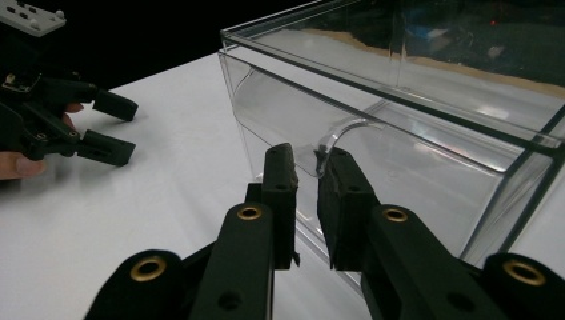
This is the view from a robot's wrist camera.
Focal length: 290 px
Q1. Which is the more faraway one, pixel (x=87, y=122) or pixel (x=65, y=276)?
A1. Pixel (x=87, y=122).

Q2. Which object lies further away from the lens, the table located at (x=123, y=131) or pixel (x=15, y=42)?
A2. The table located at (x=123, y=131).

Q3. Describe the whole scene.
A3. Two black fingers of a gripper point toward a clear plastic container with a curved handle on its front, which sits on a white surface. A second black gripper comes in from the left, with part of a person's hand visible beside it. The background behind the surface is dark.

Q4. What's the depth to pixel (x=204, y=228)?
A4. About 0.200 m.

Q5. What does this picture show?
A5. A black two-fingered gripper reaches toward the curved handle of a clear plastic box on a white surface, with another black gripper at the left.

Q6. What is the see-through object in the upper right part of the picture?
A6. A clear plastic box

